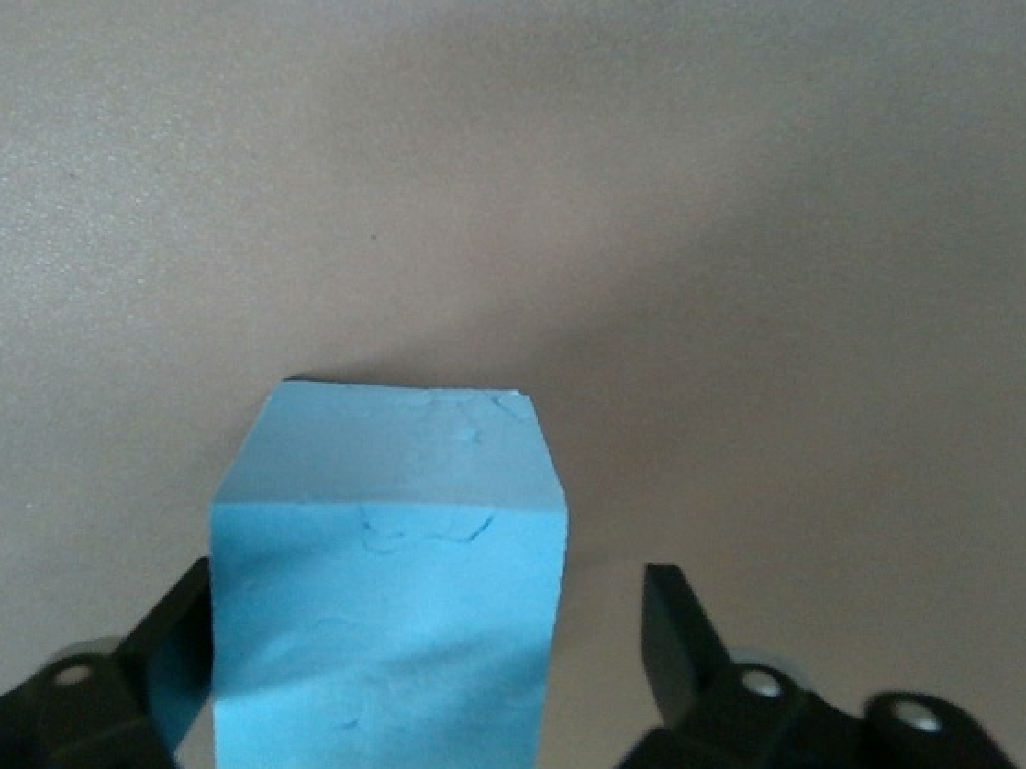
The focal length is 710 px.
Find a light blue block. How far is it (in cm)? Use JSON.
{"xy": [388, 558], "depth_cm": 12.0}
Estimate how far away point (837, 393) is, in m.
0.18
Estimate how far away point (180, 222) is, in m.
0.16
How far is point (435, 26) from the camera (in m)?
0.15
